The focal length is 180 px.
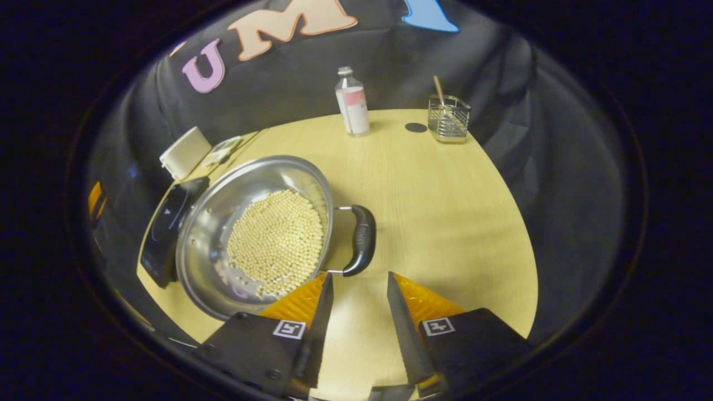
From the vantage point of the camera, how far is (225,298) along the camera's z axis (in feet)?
0.522

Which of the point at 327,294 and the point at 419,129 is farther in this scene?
the point at 419,129

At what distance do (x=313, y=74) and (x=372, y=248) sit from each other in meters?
0.563

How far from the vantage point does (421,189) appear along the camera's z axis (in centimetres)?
27.0

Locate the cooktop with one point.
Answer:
[164, 234]

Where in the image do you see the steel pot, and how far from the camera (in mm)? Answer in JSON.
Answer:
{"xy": [223, 223], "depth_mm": 250}

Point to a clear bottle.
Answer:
[352,103]

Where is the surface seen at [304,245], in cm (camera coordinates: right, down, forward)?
(-6.9, 6.0, 22.3)

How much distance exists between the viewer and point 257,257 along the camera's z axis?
0.219 m

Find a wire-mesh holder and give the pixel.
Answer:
(449, 118)

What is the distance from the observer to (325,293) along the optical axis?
10.8 cm

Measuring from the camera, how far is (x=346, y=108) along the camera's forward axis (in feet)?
1.100

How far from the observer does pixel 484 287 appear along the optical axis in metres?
0.158

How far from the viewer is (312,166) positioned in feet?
0.745

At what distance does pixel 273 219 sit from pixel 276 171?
87 millimetres

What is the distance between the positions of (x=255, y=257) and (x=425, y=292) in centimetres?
22.8

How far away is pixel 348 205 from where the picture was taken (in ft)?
0.881

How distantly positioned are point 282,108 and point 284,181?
410 mm

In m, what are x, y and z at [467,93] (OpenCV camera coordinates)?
(0.336, -0.388, 0.365)

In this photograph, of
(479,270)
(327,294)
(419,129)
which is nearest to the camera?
(327,294)

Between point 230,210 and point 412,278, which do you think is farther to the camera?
point 230,210
